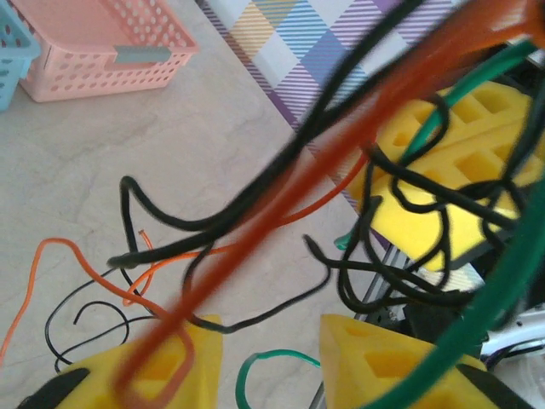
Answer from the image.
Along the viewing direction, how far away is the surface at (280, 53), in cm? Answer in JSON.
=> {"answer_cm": 73.7}
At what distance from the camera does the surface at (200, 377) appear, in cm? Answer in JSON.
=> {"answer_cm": 6.8}
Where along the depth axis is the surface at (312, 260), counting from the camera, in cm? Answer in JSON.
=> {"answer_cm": 50.5}
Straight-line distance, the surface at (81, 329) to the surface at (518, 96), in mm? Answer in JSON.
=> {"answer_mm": 307}
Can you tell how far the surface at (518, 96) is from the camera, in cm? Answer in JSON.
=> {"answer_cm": 10.5}
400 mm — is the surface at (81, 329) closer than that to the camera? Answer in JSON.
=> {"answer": true}
